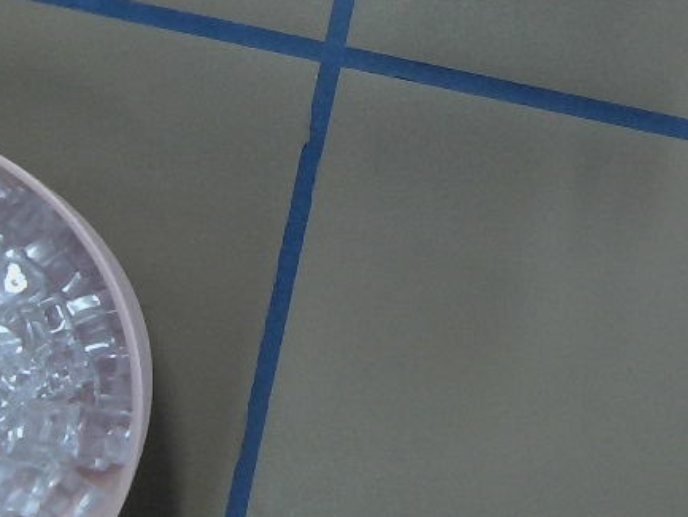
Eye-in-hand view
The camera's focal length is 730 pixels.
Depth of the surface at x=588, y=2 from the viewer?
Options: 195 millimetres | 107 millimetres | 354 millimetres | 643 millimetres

354 millimetres

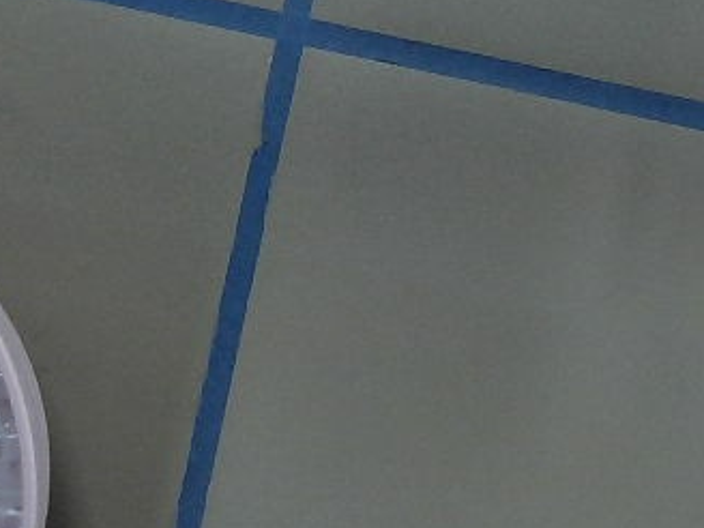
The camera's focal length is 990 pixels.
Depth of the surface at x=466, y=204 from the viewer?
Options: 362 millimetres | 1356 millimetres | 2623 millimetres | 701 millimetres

362 millimetres

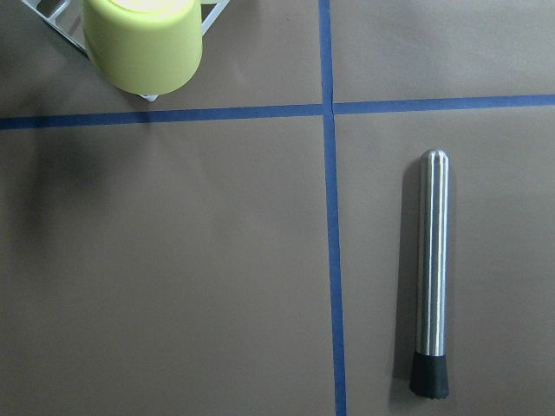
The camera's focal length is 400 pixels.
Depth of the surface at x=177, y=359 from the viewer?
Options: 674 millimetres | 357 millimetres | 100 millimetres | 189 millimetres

357 millimetres

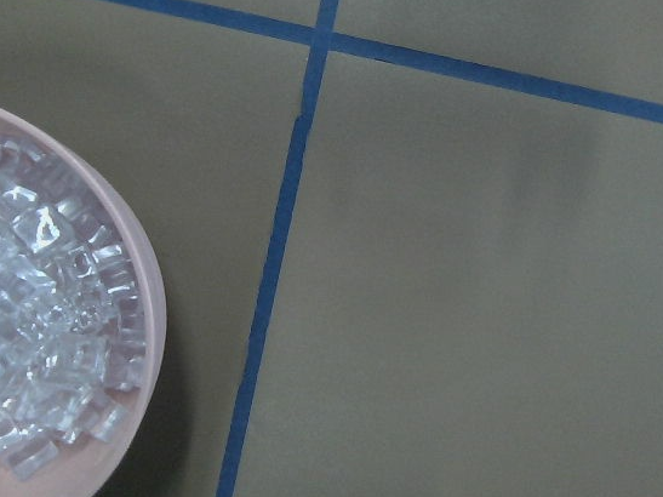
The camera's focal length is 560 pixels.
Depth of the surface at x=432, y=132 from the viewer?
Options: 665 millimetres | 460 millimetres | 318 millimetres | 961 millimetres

318 millimetres

